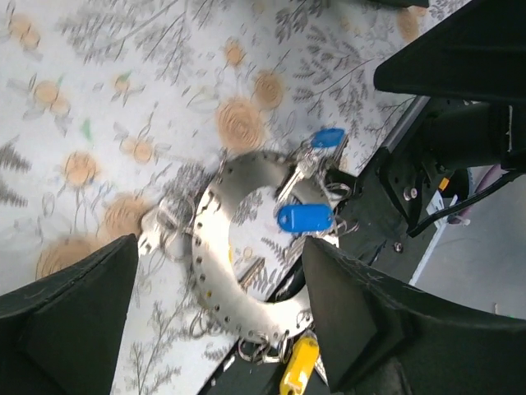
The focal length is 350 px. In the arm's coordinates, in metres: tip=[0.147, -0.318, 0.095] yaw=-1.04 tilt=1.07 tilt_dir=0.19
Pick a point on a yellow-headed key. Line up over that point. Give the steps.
Yellow-headed key: pixel (305, 349)
Spot straight below the gripper: (152, 243)
Gap right in the image ≈ 0.122 m
Gap up in the image ≈ -0.082 m
Image right, in the arm's axes = (cos(yaw), sin(yaw)) = (cos(-1.04), sin(-1.04)) = (0.506, -0.862)
Image up, in the arm's axes = (-sin(yaw), cos(yaw)) = (0.862, 0.506)
Move = gap right × image right + gap up × image up = 0.122 × (0.506, -0.862) + (-0.082) × (0.862, 0.506) = (-0.009, -0.147) m
Goal = tip + move = (0.147, -0.318) + (-0.009, -0.147) = (0.138, -0.465) m
Distance to move = √((-0.009)² + (-0.147)²) = 0.147 m
Already lined up (within 0.02 m)? 0.147 ≥ 0.02, so no
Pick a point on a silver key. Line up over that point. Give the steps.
Silver key: pixel (307, 164)
Spot straight below the gripper: (152, 243)
Gap right in the image ≈ 0.126 m
Gap up in the image ≈ 0.061 m
Image right, in the arm's axes = (cos(yaw), sin(yaw)) = (cos(-1.04), sin(-1.04)) = (0.506, -0.862)
Image up, in the arm's axes = (-sin(yaw), cos(yaw)) = (0.862, 0.506)
Move = gap right × image right + gap up × image up = 0.126 × (0.506, -0.862) + 0.061 × (0.862, 0.506) = (0.116, -0.078) m
Goal = tip + move = (0.147, -0.318) + (0.116, -0.078) = (0.263, -0.396) m
Distance to move = √(0.116² + (-0.078)²) = 0.140 m
Already lined up (within 0.02 m)? 0.140 ≥ 0.02, so no
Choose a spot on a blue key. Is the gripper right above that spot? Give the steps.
Blue key: pixel (302, 218)
Spot straight below the gripper: (152, 243)
Gap right in the image ≈ 0.119 m
Gap up in the image ≈ 0.018 m
Image right, in the arm's axes = (cos(yaw), sin(yaw)) = (cos(-1.04), sin(-1.04)) = (0.506, -0.862)
Image up, in the arm's axes = (-sin(yaw), cos(yaw)) = (0.862, 0.506)
Move = gap right × image right + gap up × image up = 0.119 × (0.506, -0.862) + 0.018 × (0.862, 0.506) = (0.076, -0.093) m
Goal = tip + move = (0.147, -0.318) + (0.076, -0.093) = (0.223, -0.411) m
Distance to move = √(0.076² + (-0.093)²) = 0.120 m
Lined up (within 0.02 m)? 0.120 ≥ 0.02, so no
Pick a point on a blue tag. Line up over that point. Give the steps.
Blue tag: pixel (327, 139)
Spot straight below the gripper: (152, 243)
Gap right in the image ≈ 0.134 m
Gap up in the image ≈ 0.079 m
Image right, in the arm's axes = (cos(yaw), sin(yaw)) = (cos(-1.04), sin(-1.04)) = (0.506, -0.862)
Image up, in the arm's axes = (-sin(yaw), cos(yaw)) = (0.862, 0.506)
Move = gap right × image right + gap up × image up = 0.134 × (0.506, -0.862) + 0.079 × (0.862, 0.506) = (0.136, -0.076) m
Goal = tip + move = (0.147, -0.318) + (0.136, -0.076) = (0.283, -0.394) m
Distance to move = √(0.136² + (-0.076)²) = 0.156 m
Already lined up (within 0.02 m)? 0.156 ≥ 0.02, so no
